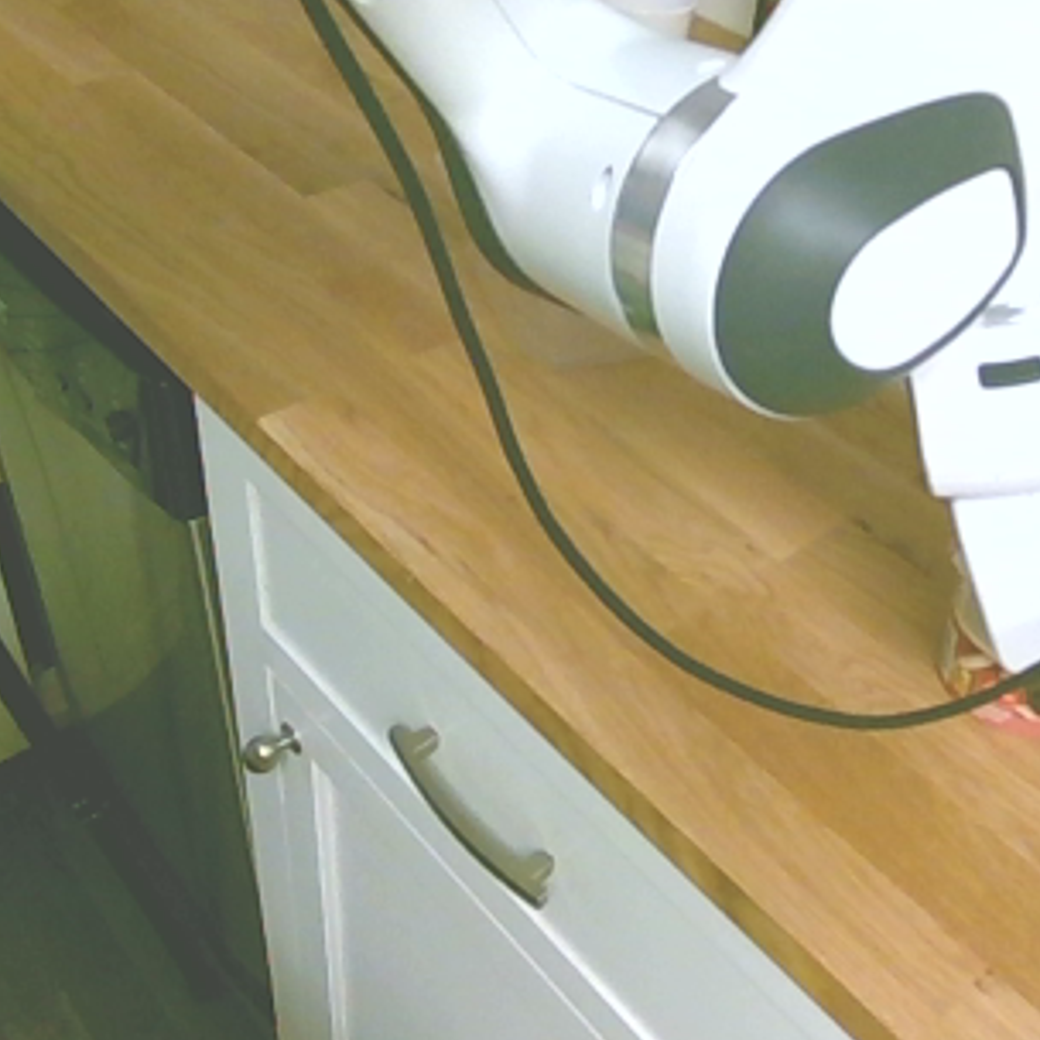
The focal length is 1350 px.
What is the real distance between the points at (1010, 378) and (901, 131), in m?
0.11
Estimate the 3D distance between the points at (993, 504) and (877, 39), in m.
0.16
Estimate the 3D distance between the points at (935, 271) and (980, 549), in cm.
10.9
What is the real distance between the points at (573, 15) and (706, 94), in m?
0.07
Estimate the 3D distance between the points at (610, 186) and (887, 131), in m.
0.08
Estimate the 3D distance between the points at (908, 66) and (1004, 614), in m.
0.18
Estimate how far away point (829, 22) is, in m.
0.37
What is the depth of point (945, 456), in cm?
42.6
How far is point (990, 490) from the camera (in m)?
0.42
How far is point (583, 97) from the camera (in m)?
0.41
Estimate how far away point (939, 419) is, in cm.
43.3
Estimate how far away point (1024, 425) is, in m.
0.42
